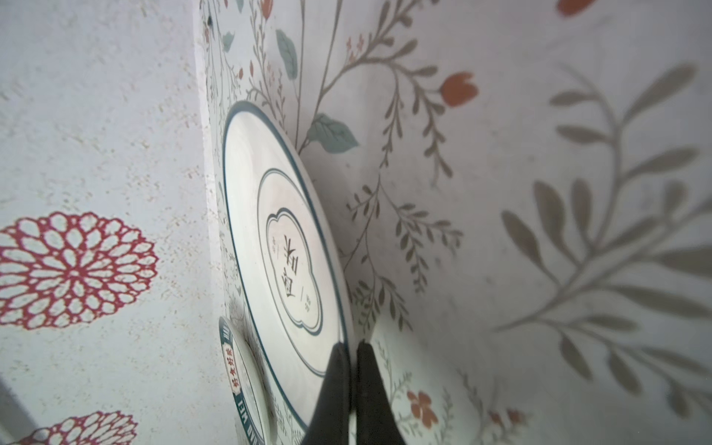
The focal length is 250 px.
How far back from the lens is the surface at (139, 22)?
Maybe 257 mm.
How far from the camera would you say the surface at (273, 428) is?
I'd estimate 294 mm.
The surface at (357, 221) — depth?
Around 110 mm.
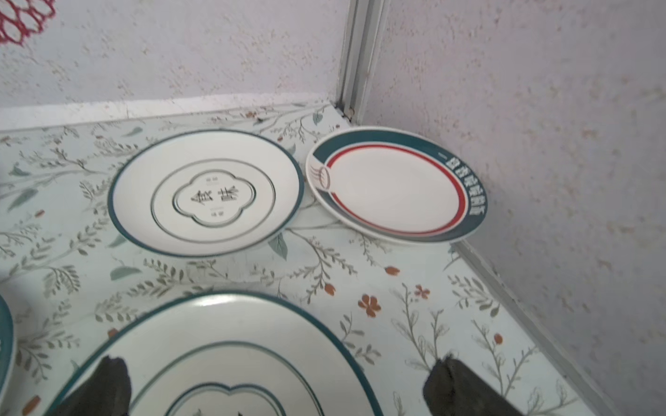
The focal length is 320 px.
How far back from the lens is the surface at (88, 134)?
Maybe 340 mm.
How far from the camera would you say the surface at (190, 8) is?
I'd estimate 376 mm.
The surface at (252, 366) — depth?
Around 196 mm.
